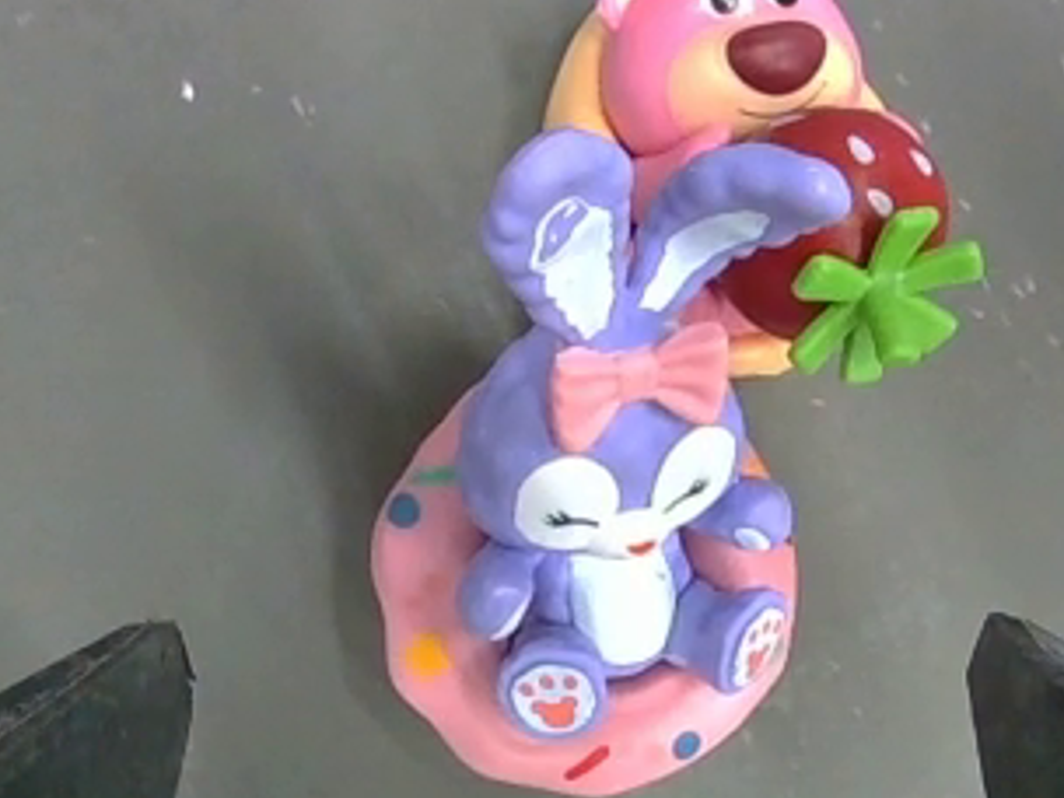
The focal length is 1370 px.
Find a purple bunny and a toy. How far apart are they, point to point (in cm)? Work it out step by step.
Purple bunny: at (596, 460), depth: about 16.1 cm
Toy: at (845, 288), depth: about 16.6 cm
Gap in the image plane: about 3.7 cm
Depth gap = 16.6 - 16.1 = 0.5 cm
Total distance = sqrt(gap in the image plane^2 + depth gap^2) = sqrt(3.7^2 + 0.5^2) = 3.7 cm
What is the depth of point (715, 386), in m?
0.158
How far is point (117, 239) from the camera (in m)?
0.196
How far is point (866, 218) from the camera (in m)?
0.166
